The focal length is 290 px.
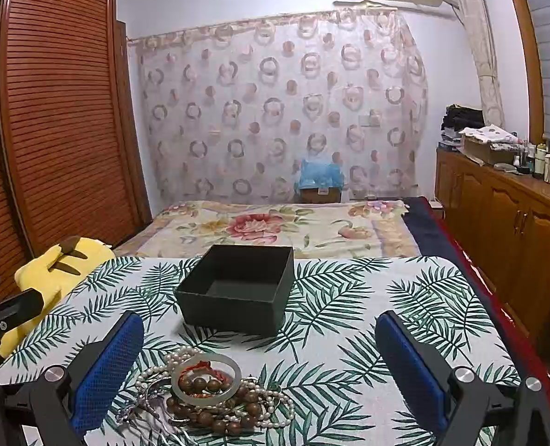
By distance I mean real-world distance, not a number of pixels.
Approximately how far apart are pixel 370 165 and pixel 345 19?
1.19 m

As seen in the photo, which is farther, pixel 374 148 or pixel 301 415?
pixel 374 148

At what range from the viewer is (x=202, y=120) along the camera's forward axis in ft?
7.08

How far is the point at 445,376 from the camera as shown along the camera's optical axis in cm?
6.5

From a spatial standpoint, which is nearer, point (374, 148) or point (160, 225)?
point (160, 225)

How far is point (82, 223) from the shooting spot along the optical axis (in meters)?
1.02

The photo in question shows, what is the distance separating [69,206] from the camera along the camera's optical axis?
0.95m

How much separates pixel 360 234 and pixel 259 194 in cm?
127.6

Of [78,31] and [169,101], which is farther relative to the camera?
[169,101]

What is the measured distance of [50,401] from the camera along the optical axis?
0.05m

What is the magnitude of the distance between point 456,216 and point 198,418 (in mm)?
2090

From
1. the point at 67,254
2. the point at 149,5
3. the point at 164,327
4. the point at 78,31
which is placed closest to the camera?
the point at 164,327

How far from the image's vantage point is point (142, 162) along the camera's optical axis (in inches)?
89.39

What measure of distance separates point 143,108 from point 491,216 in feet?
8.85

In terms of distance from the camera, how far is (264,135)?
2166 mm

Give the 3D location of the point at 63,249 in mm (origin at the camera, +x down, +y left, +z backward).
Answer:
(74, 627, -677)

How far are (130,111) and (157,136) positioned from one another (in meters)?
0.34

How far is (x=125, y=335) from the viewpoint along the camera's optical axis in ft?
0.30

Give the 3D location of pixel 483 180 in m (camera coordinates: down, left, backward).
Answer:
(-0.270, -1.261, -1.376)

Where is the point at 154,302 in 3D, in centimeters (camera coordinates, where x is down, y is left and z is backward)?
(12.2, 18.6, -40.1)

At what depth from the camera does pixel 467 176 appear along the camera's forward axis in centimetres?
157.1

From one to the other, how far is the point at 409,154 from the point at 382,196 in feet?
1.38

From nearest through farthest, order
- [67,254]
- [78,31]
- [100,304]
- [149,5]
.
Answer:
[100,304], [67,254], [78,31], [149,5]
